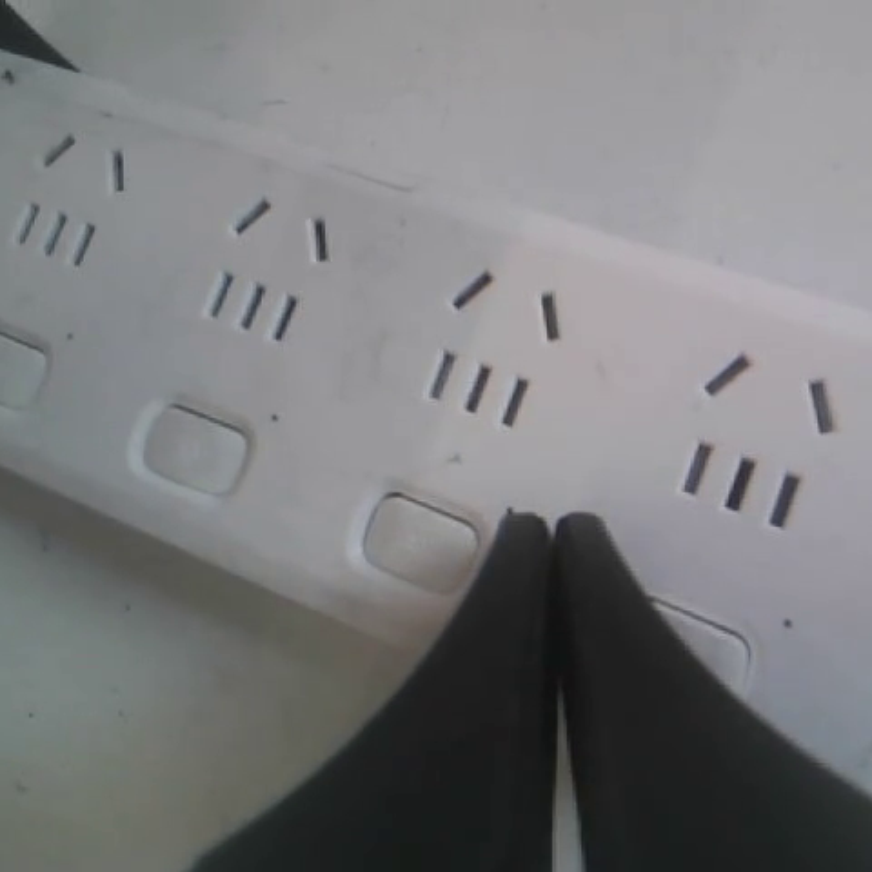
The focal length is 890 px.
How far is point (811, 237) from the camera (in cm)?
14.6
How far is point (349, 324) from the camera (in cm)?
13.3
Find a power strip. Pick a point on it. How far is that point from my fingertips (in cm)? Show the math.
Where the fingertips would meet: at (530, 634), depth ≈ 12.0 cm
Power strip: at (293, 364), depth ≈ 13.3 cm
Forward = object depth − fingertip depth = 13.3 − 12.0 = 1.3 cm
Right of the fingertips ≈ -3.5 cm
Down from the fingertips ≈ -3.7 cm
Straight-line distance = √(forward² + right² + down²) = √(1.3² + (-3.5)² + (-3.7)²) = 5.3 cm
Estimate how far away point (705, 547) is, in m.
0.117
